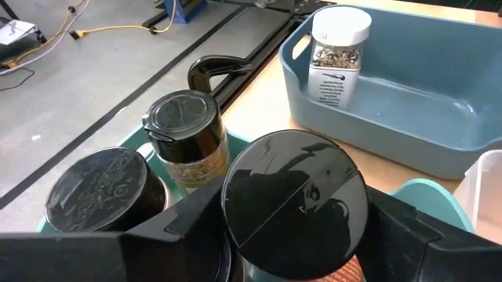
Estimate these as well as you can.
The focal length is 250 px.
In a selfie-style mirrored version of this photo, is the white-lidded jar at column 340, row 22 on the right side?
no

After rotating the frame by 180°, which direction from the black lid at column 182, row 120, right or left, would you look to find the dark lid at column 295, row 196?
left

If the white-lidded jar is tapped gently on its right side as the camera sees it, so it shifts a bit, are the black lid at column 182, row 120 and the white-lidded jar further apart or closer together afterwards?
closer together

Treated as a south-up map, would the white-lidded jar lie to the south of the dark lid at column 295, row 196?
yes

